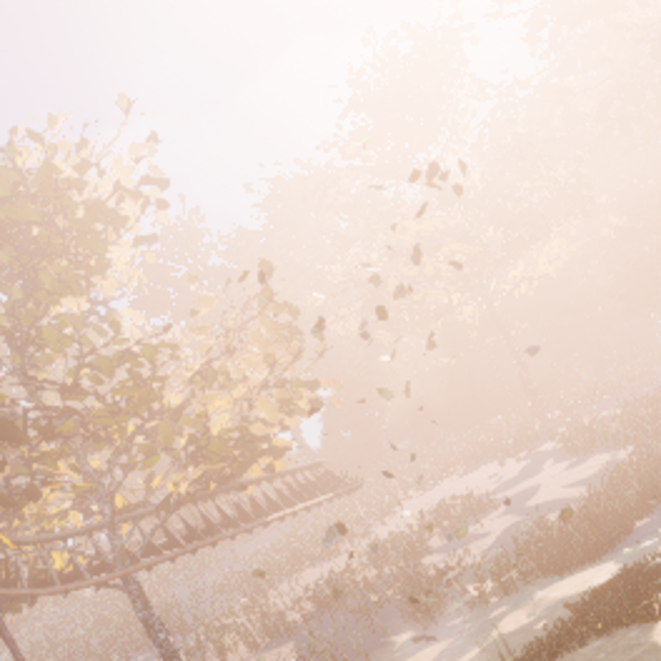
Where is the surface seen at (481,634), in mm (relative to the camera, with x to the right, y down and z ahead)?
(4316, 8683, 21354)

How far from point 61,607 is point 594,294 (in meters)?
56.7

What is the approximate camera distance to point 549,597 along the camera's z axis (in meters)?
21.4

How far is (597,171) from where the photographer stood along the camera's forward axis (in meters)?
60.9

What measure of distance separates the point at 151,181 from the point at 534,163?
27850 mm

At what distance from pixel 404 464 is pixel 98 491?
50028 mm

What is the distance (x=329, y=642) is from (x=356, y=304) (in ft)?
96.8

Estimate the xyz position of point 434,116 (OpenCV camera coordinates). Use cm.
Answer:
(688, -1289, 5394)

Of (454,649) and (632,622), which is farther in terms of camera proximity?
(454,649)

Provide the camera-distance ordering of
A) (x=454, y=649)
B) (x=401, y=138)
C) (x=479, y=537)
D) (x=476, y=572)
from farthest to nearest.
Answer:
(x=401, y=138), (x=479, y=537), (x=476, y=572), (x=454, y=649)

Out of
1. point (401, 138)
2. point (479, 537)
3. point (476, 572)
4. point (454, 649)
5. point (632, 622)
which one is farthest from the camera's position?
point (401, 138)

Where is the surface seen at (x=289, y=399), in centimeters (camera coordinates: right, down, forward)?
(-128, 246, 2699)

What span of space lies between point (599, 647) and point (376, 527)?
3489cm

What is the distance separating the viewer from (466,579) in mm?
29233

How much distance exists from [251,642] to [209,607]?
1655 centimetres

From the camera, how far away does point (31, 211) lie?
25.9 metres

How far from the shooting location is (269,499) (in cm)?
3275

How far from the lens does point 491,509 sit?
124 ft

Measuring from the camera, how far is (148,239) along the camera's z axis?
103 feet

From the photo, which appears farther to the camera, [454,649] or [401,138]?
[401,138]

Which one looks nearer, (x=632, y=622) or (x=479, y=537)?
(x=632, y=622)

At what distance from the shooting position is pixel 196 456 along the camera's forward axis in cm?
2467

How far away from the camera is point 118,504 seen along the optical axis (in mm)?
32229
